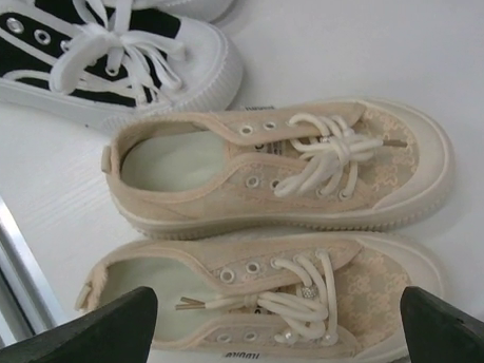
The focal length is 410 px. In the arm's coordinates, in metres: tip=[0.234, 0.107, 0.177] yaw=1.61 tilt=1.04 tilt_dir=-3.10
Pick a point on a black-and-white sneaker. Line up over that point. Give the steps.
Black-and-white sneaker: pixel (78, 58)
Going straight down, the gripper lands at: (277, 305)
Error right in the image ≈ -0.132 m
Error up in the image ≈ 0.158 m
Image right, in the arm's axes = (cos(yaw), sin(yaw)) = (cos(1.61), sin(1.61)) = (-0.039, 0.999)
Image up, in the arm's axes = (-sin(yaw), cos(yaw)) = (-0.999, -0.039)
Move = error right * image right + error up * image up = -0.132 * (-0.039, 0.999) + 0.158 * (-0.999, -0.039) = (-0.153, -0.138) m
Target = tip + move = (0.234, 0.107) + (-0.153, -0.138) = (0.081, -0.031) m
Length of the move = sqrt((-0.153)^2 + (-0.138)^2) = 0.206 m
Already lined up (within 0.02 m)? 0.206 >= 0.02, so no
